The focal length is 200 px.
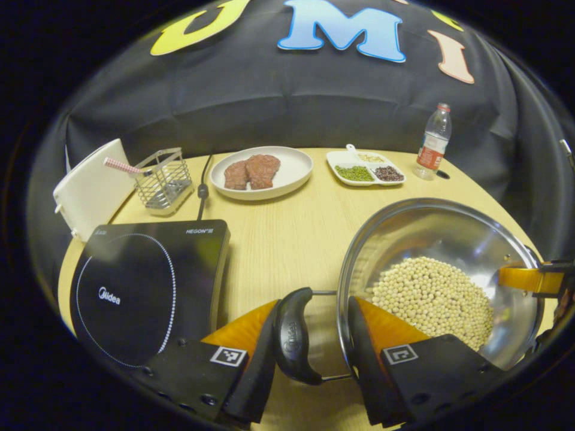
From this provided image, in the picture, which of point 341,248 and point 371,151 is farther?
point 371,151

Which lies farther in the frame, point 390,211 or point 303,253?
point 303,253

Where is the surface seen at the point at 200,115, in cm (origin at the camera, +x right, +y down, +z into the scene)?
(-26.2, -32.5, 44.6)

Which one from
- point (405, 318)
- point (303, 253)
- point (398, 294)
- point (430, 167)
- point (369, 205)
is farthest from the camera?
point (430, 167)

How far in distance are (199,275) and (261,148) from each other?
39.8 centimetres

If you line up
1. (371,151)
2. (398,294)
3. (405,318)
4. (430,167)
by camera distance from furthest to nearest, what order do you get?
1. (371,151)
2. (430,167)
3. (398,294)
4. (405,318)

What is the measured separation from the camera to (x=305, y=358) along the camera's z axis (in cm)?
7.9

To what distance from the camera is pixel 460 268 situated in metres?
0.17

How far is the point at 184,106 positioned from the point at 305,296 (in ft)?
1.99

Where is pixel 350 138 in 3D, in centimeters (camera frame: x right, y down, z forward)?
(18.3, -26.8, 51.7)

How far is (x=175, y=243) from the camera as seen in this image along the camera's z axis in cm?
19.6

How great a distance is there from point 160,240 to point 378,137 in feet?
2.04

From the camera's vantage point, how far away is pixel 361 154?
458 millimetres

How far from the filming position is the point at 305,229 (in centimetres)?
28.0

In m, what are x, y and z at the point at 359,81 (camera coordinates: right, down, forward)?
(0.182, -0.426, 0.378)

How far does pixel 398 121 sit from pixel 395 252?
51.3 centimetres

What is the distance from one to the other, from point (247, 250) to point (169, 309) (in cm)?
14.2

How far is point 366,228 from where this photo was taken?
15.8 centimetres

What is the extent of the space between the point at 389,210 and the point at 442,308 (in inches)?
6.01

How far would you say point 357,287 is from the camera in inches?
6.27

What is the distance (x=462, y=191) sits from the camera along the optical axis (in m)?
0.34

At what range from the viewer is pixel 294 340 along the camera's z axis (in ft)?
0.28

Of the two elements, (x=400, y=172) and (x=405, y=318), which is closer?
(x=405, y=318)
